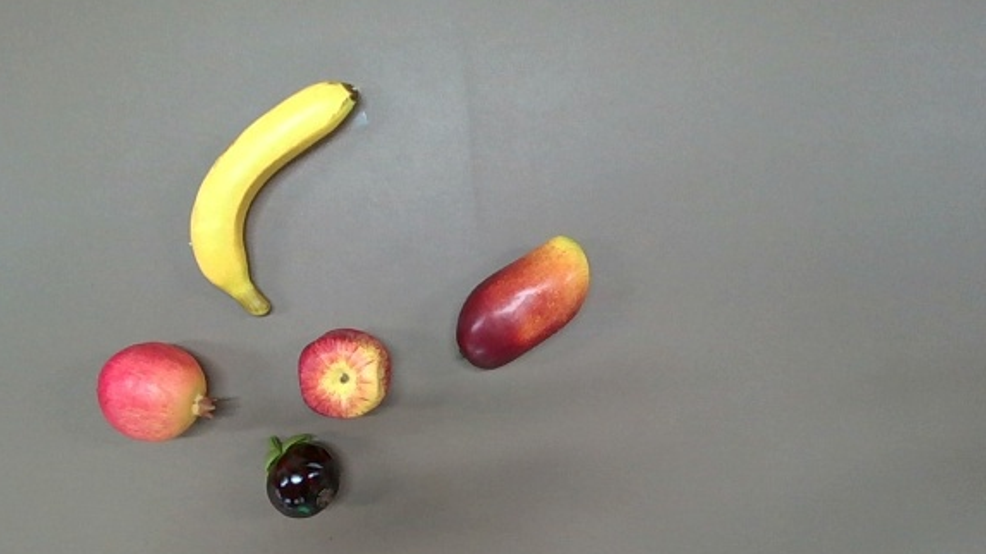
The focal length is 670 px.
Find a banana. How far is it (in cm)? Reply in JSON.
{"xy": [310, 112], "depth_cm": 48.3}
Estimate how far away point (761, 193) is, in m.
0.533
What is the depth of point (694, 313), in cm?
55.1
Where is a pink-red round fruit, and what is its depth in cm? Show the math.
Pixel: (150, 391)
Opposite edges: (104, 415), (201, 367)
Span in pixels = √((201 - 104)² + (415 - 367)²) = 108 px
Physical span ≈ 7.8 cm
Depth = focal length × physical span / span in pixels = 670 × 7.8 / 108 = 48.4 cm
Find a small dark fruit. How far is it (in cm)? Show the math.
Pixel: (303, 468)
Opposite edges: (302, 436), (302, 517)
Span in pixels = 517 - 436 = 81 px
Physical span ≈ 6.5 cm
Depth = focal length × physical span / span in pixels = 670 × 6.5 / 81 = 53.8 cm
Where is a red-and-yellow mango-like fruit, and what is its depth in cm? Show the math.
Pixel: (525, 301)
Opposite edges: (458, 344), (587, 264)
Span in pixels = √((587 - 458)² + (344 - 264)²) = 152 px
Physical span ≈ 11.5 cm
Depth = focal length × physical span / span in pixels = 670 × 11.5 / 152 = 50.7 cm
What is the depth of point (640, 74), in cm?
51.4
